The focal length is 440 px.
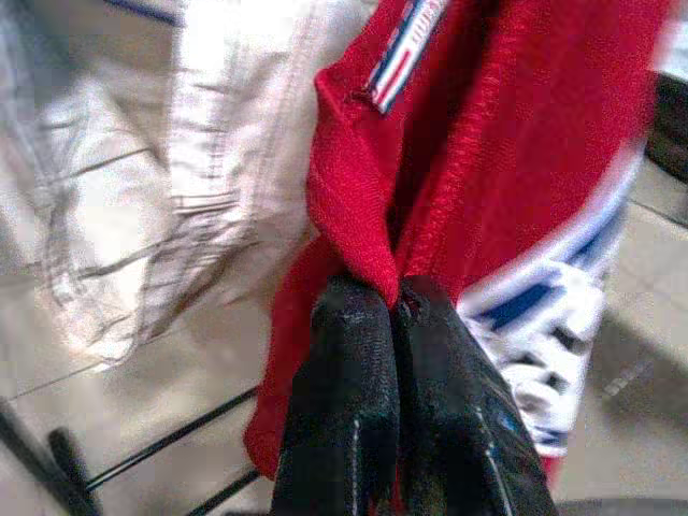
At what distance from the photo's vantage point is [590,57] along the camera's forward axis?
0.095 meters

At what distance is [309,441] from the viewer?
0.057 metres

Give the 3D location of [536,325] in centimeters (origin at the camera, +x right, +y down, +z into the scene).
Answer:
(5.6, 2.0, 12.9)

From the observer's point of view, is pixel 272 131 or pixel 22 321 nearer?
pixel 272 131

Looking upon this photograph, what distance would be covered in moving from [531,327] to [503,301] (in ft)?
0.054

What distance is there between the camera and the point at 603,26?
9.3 cm

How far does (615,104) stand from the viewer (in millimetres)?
100

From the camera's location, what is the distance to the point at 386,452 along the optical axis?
59 mm

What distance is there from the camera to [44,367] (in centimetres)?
86.1

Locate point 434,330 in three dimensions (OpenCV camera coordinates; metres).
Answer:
(0.014, 0.012, 0.070)

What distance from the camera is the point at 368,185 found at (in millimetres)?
83

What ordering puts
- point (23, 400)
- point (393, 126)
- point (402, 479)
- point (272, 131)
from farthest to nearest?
point (23, 400) > point (272, 131) > point (393, 126) > point (402, 479)

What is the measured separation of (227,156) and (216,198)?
2.7 cm

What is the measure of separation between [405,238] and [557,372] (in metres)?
0.087

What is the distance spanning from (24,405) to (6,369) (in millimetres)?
93

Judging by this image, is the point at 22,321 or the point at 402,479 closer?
the point at 402,479

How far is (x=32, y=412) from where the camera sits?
0.804 m

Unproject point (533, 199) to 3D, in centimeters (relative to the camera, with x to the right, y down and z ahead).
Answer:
(4.6, -1.4, 10.7)

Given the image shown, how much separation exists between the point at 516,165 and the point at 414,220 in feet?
0.093

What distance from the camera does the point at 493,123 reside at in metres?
0.095

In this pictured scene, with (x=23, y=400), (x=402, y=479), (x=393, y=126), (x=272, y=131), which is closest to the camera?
(x=402, y=479)

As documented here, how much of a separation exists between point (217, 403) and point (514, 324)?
32.20 inches

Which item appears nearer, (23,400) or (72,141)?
(72,141)
